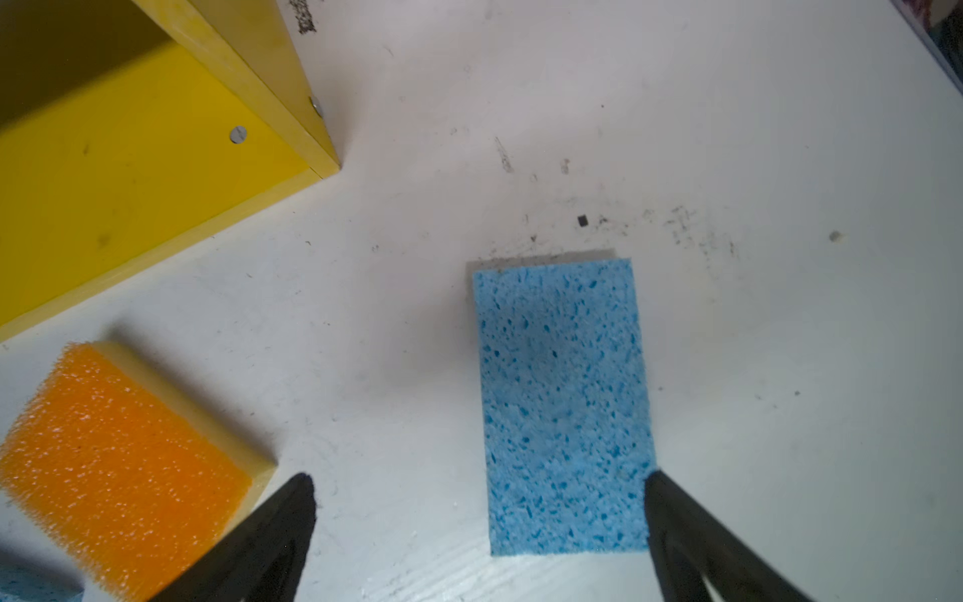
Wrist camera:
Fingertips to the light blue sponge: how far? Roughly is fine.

~7cm

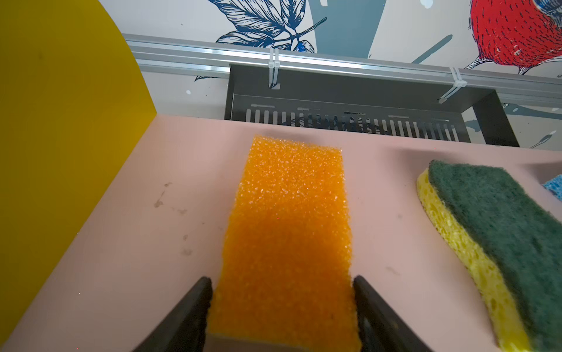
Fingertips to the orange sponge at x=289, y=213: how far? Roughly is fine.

~3cm

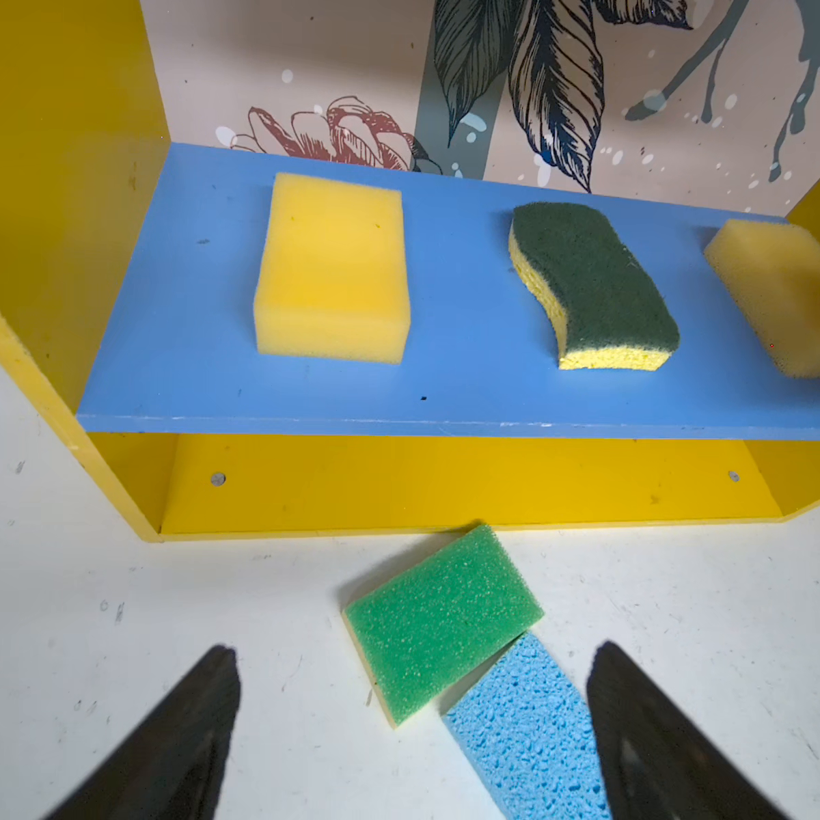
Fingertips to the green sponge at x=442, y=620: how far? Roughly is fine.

~21cm

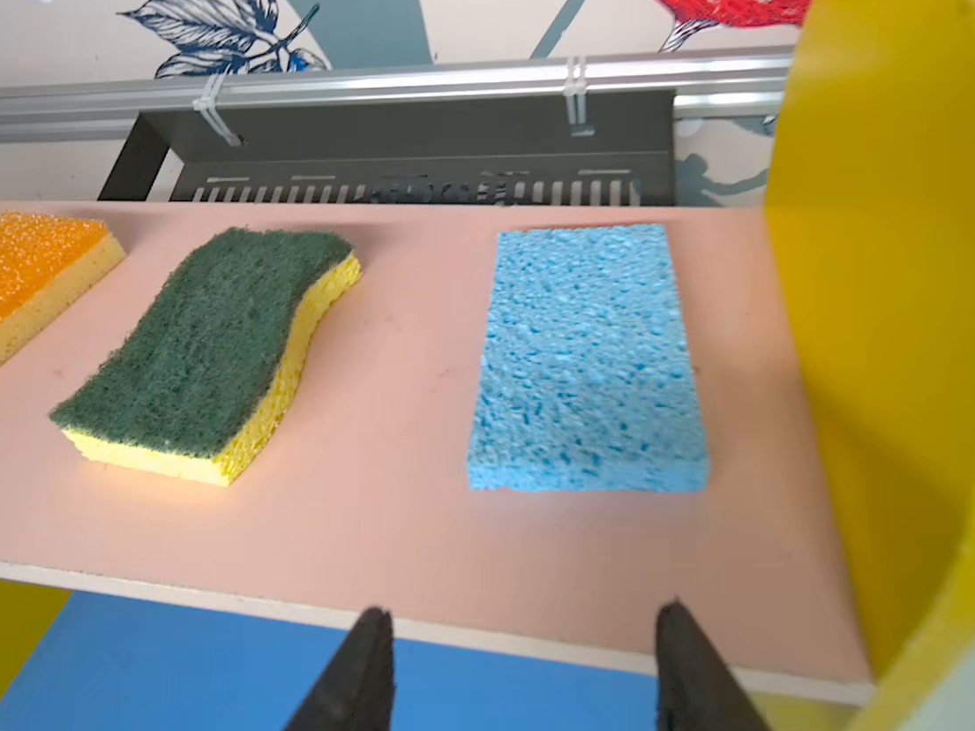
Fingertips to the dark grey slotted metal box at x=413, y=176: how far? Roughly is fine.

~40cm

